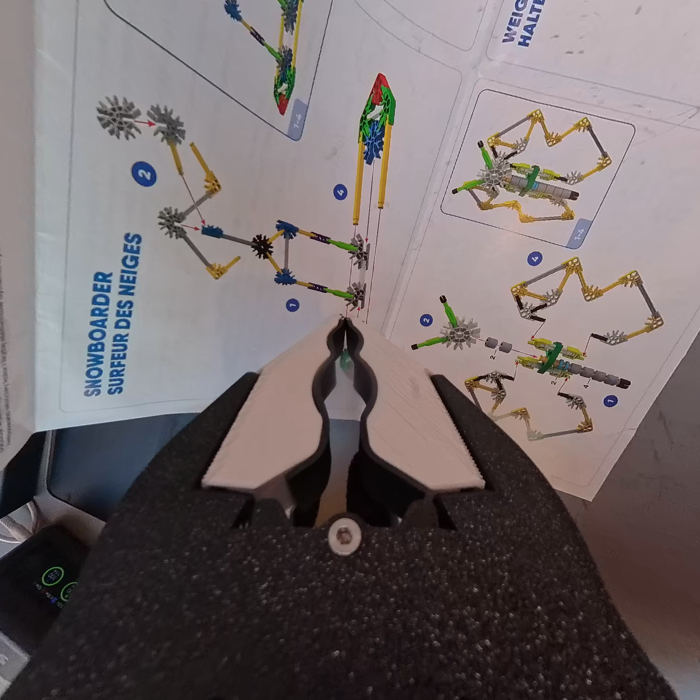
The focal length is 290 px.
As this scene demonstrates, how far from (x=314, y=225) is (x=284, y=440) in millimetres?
105

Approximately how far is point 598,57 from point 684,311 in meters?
0.12

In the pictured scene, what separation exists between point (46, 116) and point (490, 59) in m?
0.17

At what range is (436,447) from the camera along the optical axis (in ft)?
0.24

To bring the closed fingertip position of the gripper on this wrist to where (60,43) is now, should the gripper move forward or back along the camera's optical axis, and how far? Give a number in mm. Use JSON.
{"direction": "back", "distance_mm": 85}

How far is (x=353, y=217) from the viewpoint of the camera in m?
0.14

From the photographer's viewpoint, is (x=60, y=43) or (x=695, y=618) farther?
(x=695, y=618)

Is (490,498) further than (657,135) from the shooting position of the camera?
No

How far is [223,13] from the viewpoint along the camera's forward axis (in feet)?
0.29

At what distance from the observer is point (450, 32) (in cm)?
13.0

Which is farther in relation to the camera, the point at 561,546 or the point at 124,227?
the point at 124,227

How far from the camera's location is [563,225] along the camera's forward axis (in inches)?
5.65

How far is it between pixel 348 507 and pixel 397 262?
6.38 inches

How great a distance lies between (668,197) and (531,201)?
0.06 m

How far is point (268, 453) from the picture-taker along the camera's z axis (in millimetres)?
71

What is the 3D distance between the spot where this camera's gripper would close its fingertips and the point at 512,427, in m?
0.11

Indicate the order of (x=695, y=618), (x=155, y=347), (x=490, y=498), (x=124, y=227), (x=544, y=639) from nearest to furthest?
1. (x=544, y=639)
2. (x=490, y=498)
3. (x=124, y=227)
4. (x=155, y=347)
5. (x=695, y=618)

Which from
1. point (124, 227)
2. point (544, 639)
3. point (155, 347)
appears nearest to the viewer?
point (544, 639)

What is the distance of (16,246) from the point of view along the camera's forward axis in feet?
0.24

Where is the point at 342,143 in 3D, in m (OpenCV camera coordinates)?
(-0.004, -0.093, 0.132)

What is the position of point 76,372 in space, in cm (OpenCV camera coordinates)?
(-9.7, 0.8, 10.5)

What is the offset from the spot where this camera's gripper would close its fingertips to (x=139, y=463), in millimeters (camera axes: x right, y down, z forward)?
(-158, 99, 67)

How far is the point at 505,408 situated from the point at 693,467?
102 mm

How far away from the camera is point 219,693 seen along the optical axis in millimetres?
37

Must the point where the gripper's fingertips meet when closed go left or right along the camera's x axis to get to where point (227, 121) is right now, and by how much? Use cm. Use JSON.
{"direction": "left", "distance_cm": 4.2}

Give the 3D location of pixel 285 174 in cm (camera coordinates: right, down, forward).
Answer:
(-2.7, -7.4, 12.4)

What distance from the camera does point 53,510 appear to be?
24.4 centimetres
